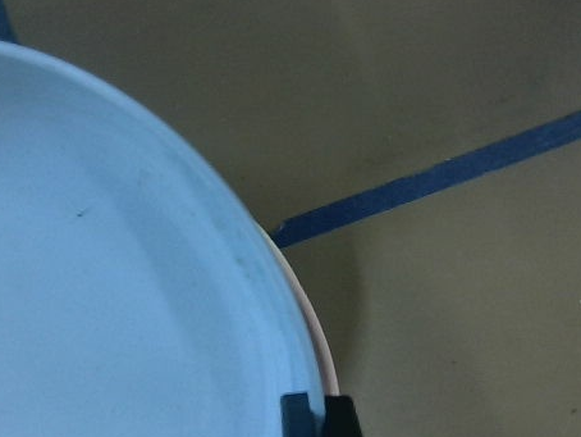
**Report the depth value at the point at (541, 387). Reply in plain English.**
The range from the camera to the point at (541, 387) is 23.7 centimeters.

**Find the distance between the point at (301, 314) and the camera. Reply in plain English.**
The point at (301, 314) has a depth from the camera of 15.4 centimeters.

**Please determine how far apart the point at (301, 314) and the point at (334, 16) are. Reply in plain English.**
As the crow flies, the point at (301, 314) to the point at (334, 16) is 11.1 centimeters.

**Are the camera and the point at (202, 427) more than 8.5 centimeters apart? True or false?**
true

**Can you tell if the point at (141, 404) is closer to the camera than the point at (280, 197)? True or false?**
true

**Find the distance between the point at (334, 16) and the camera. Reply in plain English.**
The depth at the point at (334, 16) is 21.0 centimeters.

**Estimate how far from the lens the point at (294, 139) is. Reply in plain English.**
The point at (294, 139) sits 21.8 centimeters from the camera.

